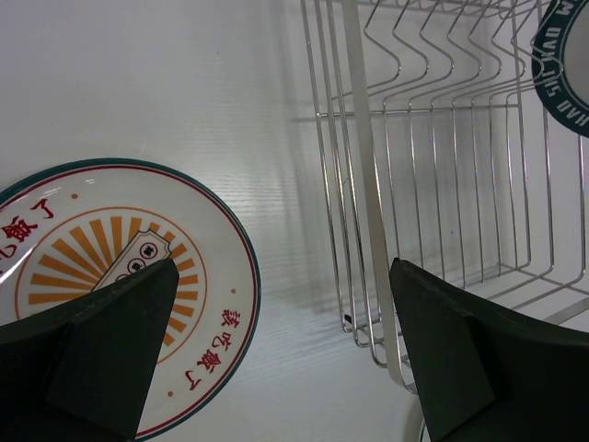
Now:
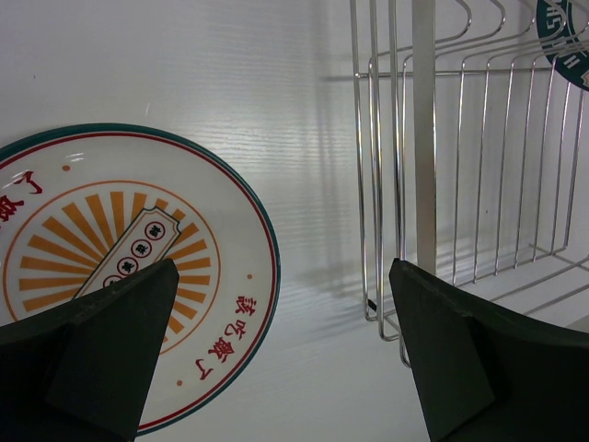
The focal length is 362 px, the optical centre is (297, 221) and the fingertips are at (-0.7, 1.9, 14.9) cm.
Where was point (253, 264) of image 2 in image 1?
[236, 280]
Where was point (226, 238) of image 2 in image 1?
[212, 256]
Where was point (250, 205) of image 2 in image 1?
[232, 227]
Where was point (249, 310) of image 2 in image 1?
[234, 323]
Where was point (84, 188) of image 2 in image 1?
[88, 213]
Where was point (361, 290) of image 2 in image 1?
[337, 306]
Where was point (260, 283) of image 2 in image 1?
[243, 296]
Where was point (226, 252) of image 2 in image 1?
[212, 269]
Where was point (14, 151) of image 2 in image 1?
[33, 181]
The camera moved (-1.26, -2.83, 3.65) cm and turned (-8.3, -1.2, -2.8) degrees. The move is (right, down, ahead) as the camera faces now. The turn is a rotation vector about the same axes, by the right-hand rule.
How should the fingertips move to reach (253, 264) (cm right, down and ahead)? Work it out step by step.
Match in image 1: (236, 280)
Lens distortion: small
Corrected for the turn = (236, 280) rotated by (8.3, 1.2, 2.8) degrees = (243, 224)
Disparity in y = 224 − 264 = -40 px
Pixels from centre = 224 − 221 = 3 px
Depth = (focal length × move down − pixels from centre × move ahead) / disparity = (362 × (-2.83) − 3 × 3.65) / (-40) = (-1024.46 − 10.95) / (-40) = -1035.41 / (-40) = 25.9 cm
Right of the camera = (x − centre x) × depth / focal length = (253 − 297) × 25.9 / 362 = -3.1 cm
Down from the camera = (y − centre y) × depth / focal length = (264 − 221) × 25.9 / 362 = 3.1 cm
Offset = (right, down, depth) − fingertips = (-3.1, 3.1, 25.9) − (-0.7, 1.9, 14.9) = (-2.4, 1.2, 11.0) cm
Between the fingers? no
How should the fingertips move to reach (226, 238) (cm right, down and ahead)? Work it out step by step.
Match in image 1: (212, 256)
Lens distortion: small
Corrected for the turn = (212, 256) rotated by (8.3, 1.2, 2.8) degrees = (220, 199)
Disparity in y = 199 − 238 = -39 px
Pixels from centre = 199 − 221 = -22 px
Depth = (focal length × move down − pixels from centre × move ahead) / disparity = (362 × (-2.83) − (-22) × 3.65) / (-39) = (-1024.46 − (-80.3)) / (-39) = -944.16 / (-39) = 24.2 cm
Right of the camera = (x − centre x) × depth / focal length = (226 − 297) × 24.2 / 362 = -4.7 cm
Down from the camera = (y − centre y) × depth / focal length = (238 − 221) × 24.2 / 362 = 1.1 cm
Offset = (right, down, depth) − fingertips = (-4.7, 1.1, 24.2) − (-0.7, 1.9, 14.9) = (-4.0, -0.8, 9.3) cm
Between the fingers? no
